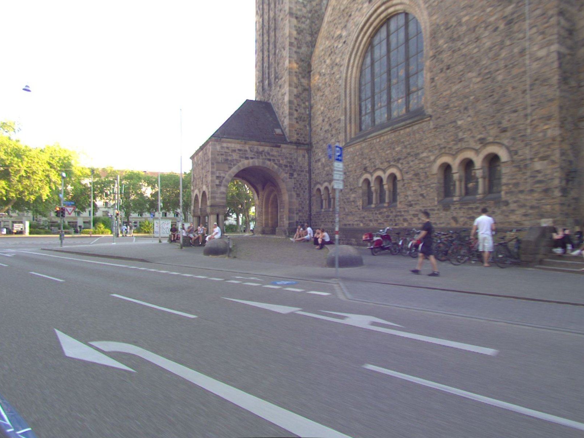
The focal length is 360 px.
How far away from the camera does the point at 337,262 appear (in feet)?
32.5

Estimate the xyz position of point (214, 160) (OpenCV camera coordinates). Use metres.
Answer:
(-4.94, -3.61, 22.91)

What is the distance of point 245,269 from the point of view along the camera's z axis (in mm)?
12305

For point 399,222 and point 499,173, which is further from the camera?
point 399,222

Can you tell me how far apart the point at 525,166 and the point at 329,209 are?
13.1 meters

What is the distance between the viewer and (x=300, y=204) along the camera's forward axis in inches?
1002

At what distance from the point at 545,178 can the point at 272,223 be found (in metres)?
20.1

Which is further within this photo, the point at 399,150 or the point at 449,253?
the point at 399,150

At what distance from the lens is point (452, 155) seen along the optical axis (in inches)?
582

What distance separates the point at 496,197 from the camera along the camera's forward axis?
13.2 metres

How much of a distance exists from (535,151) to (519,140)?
26.5 inches

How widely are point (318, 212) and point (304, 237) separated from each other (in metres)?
3.64

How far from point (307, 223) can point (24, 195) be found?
195 feet

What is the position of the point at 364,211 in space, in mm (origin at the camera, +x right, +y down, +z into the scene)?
(3973, -391, 20113)

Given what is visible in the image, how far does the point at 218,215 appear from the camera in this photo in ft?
75.9

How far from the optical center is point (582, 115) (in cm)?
1162

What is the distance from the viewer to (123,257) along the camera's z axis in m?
17.1

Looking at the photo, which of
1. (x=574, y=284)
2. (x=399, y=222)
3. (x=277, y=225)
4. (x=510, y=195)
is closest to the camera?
(x=574, y=284)

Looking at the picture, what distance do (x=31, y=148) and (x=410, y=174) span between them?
75.5 metres

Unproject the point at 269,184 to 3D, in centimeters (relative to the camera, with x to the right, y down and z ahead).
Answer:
(-177, -261, 2839)

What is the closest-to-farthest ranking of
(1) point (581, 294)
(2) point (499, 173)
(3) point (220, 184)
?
(1) point (581, 294)
(2) point (499, 173)
(3) point (220, 184)

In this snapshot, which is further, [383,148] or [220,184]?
[220,184]

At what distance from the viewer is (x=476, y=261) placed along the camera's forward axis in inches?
467
